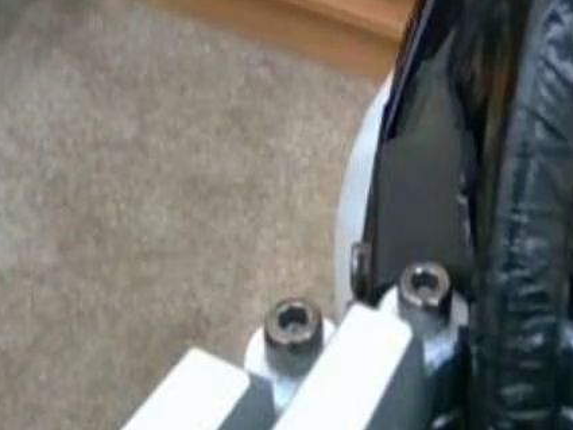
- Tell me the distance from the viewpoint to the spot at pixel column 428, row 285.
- 92 mm or so.
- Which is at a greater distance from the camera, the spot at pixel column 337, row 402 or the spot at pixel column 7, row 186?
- The spot at pixel column 7, row 186.
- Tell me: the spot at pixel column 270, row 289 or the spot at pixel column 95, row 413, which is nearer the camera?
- The spot at pixel column 95, row 413 sits closer.
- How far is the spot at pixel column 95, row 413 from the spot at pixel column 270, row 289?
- Just about 161 mm.
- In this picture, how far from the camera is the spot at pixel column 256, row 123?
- About 723 mm from the camera.
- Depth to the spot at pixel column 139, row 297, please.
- Approximately 576 mm.
